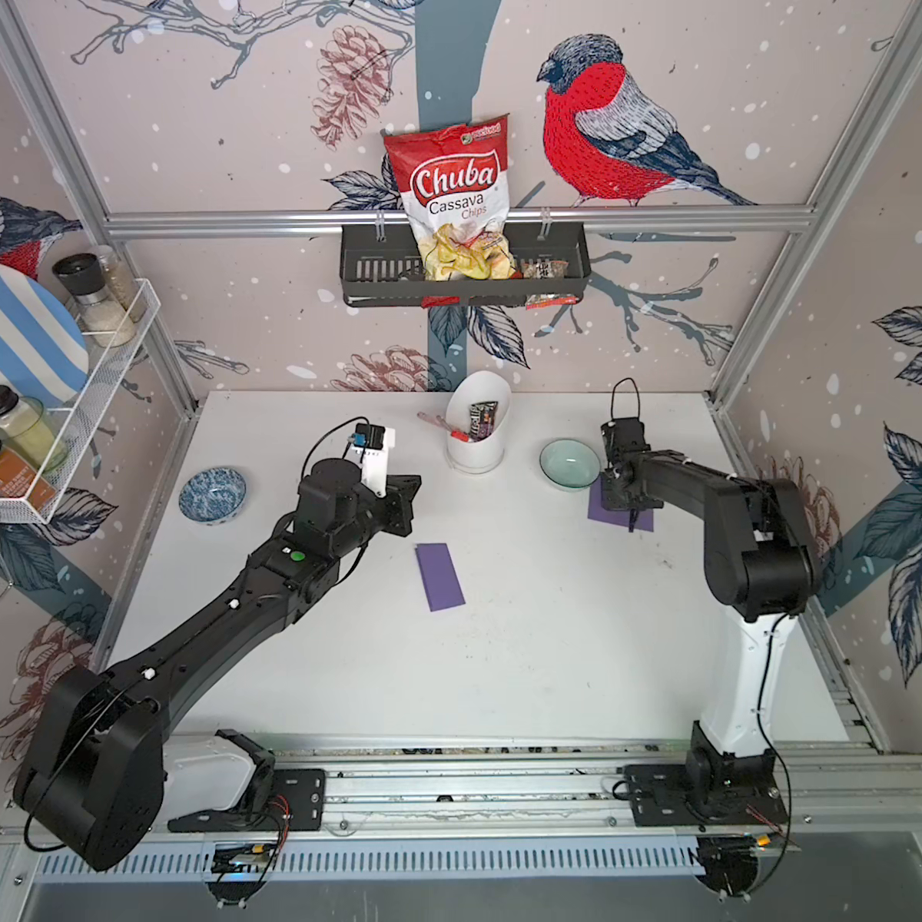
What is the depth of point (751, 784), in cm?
65.7
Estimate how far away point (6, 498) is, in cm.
63.5
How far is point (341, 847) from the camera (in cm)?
72.4
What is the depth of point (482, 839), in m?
0.74
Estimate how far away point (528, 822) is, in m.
0.74
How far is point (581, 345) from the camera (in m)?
1.21
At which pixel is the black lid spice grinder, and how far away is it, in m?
(81, 276), 0.796 m
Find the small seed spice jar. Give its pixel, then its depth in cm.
(118, 276), 86.1 cm
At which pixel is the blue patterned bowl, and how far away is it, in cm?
(214, 495), 106.6 cm
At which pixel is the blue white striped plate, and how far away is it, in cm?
(20, 338), 74.6 cm
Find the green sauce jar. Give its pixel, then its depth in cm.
(22, 425), 65.8 cm
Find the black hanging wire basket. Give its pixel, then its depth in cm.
(380, 263), 96.1 cm
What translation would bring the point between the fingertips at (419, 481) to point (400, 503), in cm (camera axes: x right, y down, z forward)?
-2.3, 2.1, -10.7
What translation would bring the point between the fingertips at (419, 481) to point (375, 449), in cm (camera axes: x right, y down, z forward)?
-5.5, -4.7, -10.4
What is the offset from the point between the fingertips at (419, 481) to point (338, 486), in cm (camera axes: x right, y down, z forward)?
-8.7, -0.8, -20.1
